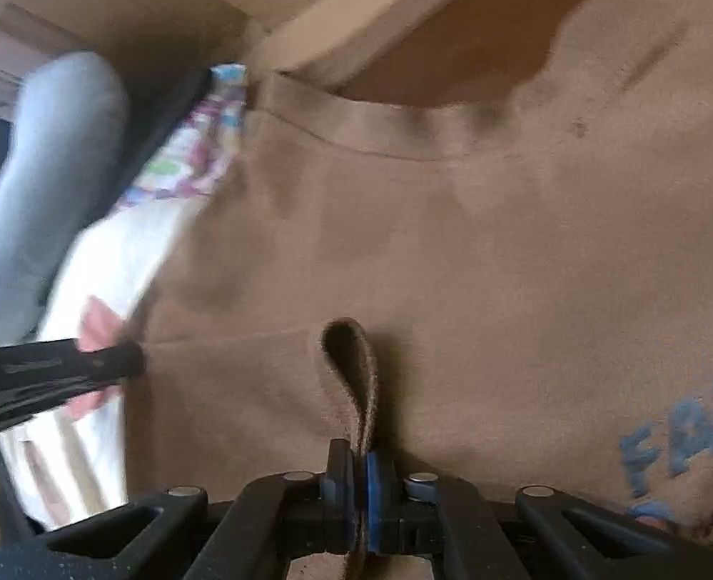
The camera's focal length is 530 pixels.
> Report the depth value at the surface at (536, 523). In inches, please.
3.0
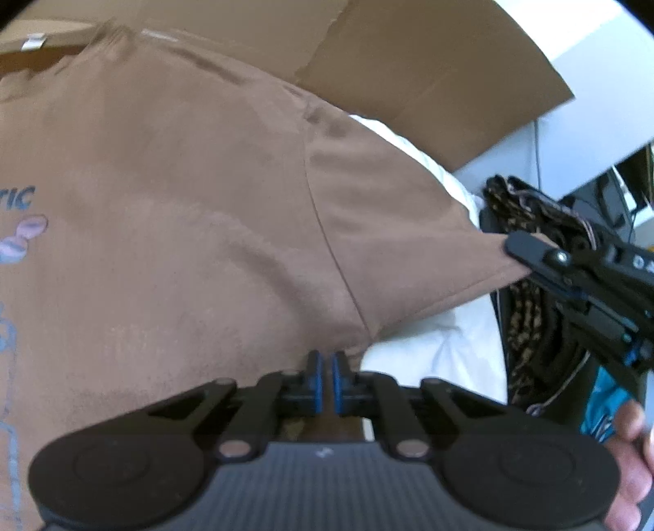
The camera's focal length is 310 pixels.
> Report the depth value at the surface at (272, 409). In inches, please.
3.2
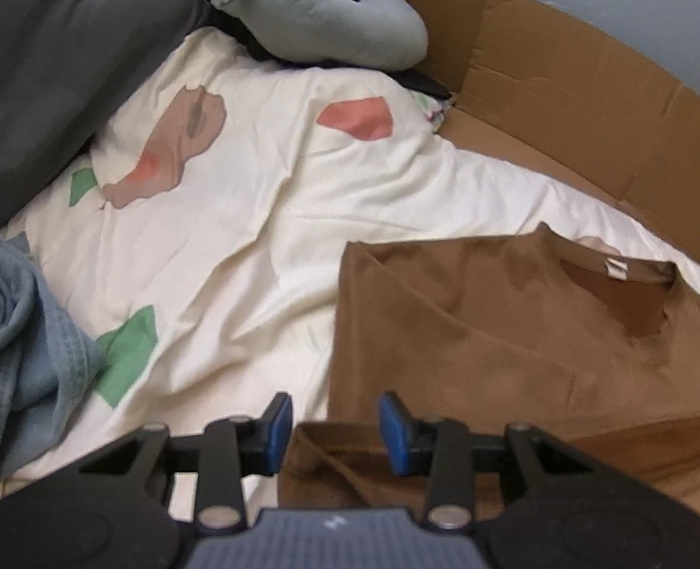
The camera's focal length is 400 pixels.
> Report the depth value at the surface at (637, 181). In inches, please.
17.7
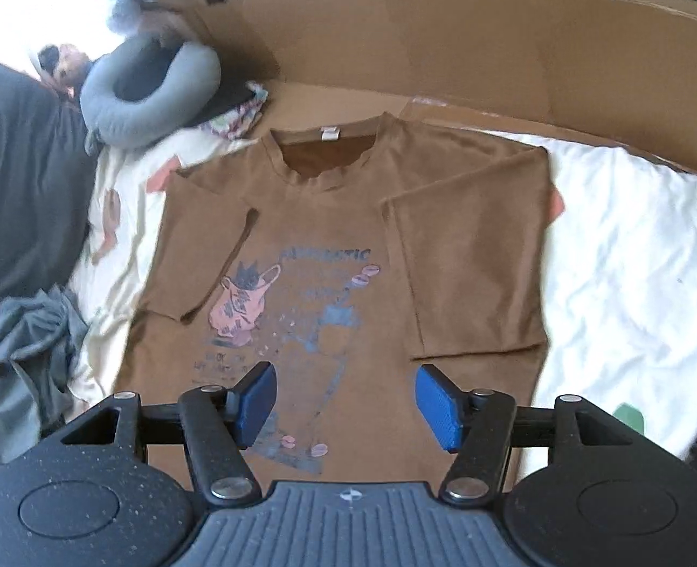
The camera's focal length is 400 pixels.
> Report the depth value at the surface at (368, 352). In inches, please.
15.5
